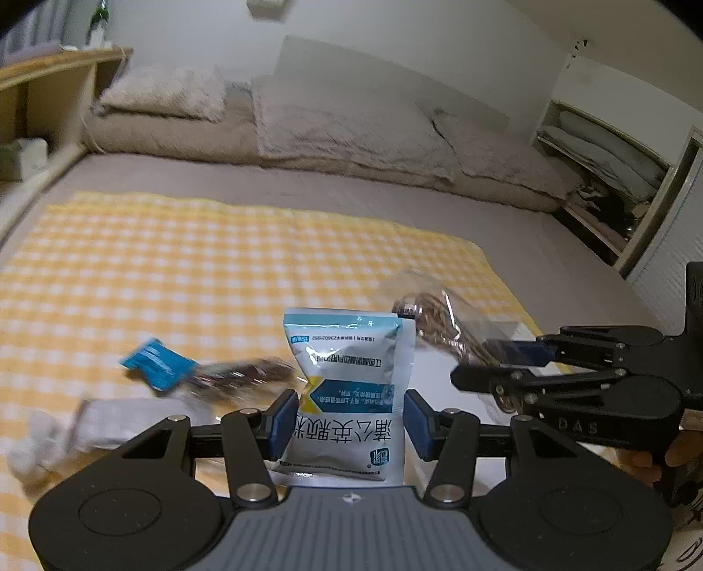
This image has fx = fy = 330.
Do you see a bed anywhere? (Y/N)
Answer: Y.
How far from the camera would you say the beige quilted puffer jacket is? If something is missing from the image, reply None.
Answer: None
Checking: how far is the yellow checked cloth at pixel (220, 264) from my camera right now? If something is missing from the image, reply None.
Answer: Approximately 485 mm.
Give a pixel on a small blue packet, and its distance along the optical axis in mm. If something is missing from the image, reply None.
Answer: (156, 365), 294 mm
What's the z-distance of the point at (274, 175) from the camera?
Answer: Approximately 801 mm.
